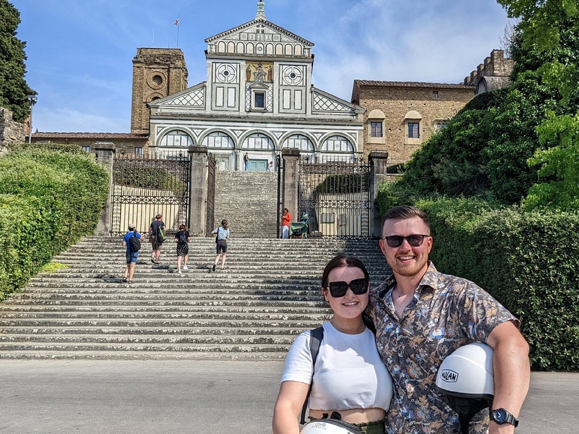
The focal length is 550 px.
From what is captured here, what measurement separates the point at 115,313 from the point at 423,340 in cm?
1093

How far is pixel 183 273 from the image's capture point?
49.0ft

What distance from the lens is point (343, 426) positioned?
2238 mm

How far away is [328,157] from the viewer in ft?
143

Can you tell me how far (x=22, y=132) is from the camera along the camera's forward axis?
29122mm

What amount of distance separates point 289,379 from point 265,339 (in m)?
8.80

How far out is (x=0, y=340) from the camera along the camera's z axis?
1098 cm

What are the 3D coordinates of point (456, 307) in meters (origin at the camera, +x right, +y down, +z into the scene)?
(0.70, 0.38, 2.27)

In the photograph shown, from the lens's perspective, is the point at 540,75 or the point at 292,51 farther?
the point at 292,51

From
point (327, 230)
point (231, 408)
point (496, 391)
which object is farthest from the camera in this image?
point (327, 230)

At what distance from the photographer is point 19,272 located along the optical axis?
43.3 feet

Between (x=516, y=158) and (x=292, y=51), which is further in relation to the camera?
(x=292, y=51)

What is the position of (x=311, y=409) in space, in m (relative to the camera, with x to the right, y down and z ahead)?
(0.10, 0.84, 2.40)

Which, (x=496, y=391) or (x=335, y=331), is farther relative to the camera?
(x=335, y=331)

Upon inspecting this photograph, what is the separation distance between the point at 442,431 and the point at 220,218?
2302 cm

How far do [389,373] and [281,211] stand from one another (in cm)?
2167

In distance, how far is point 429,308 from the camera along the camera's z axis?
7.69 feet

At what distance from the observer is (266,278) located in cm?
1471

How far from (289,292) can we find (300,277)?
63.2 inches

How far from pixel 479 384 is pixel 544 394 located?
229 inches

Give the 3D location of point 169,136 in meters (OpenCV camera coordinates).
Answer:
(-9.45, -6.36, 43.68)

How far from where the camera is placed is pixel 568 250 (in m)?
9.28

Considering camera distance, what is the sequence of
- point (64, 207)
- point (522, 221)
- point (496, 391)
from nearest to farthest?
point (496, 391)
point (522, 221)
point (64, 207)
